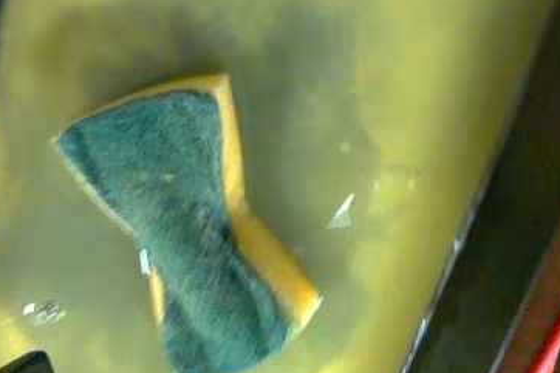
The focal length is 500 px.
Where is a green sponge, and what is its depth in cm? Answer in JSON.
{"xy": [149, 152], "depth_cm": 14.4}
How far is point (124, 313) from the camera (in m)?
0.18
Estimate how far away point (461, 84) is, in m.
0.18
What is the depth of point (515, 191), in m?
0.17
